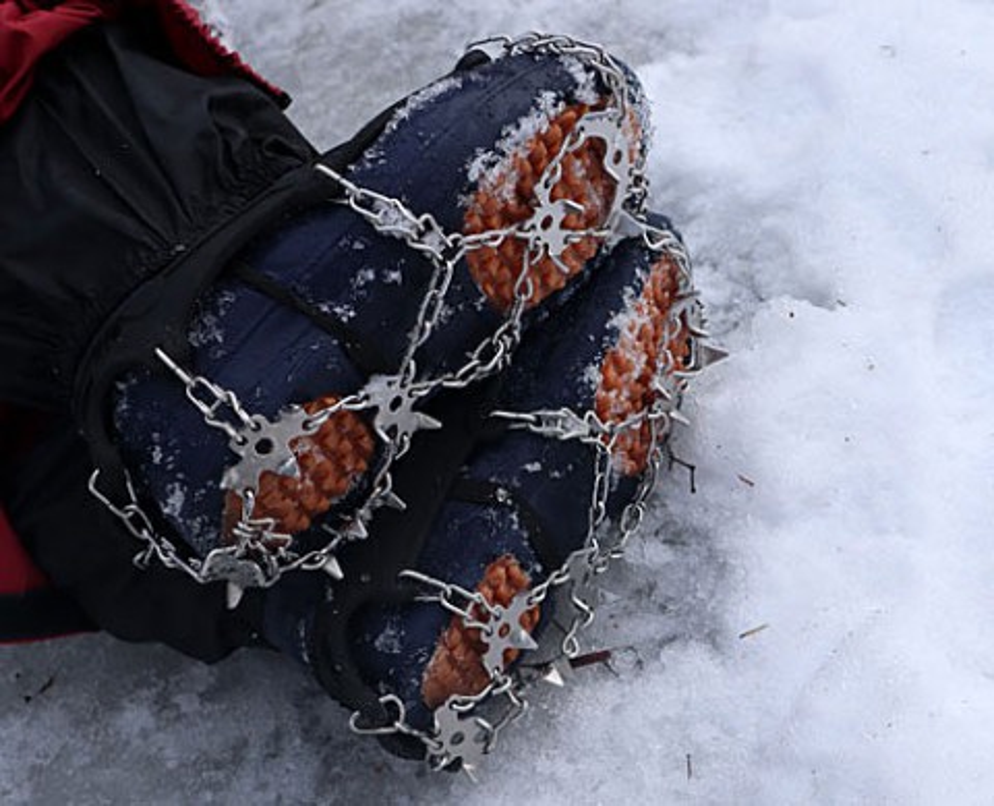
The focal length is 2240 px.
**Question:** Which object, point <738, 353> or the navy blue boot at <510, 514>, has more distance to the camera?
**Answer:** point <738, 353>

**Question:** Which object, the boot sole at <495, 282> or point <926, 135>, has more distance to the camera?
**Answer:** point <926, 135>

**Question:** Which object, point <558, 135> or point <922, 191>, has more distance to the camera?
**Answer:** point <922, 191>

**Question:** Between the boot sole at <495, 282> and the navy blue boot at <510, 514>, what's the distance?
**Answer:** 10.3 cm

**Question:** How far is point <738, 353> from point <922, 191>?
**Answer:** 15.3 cm

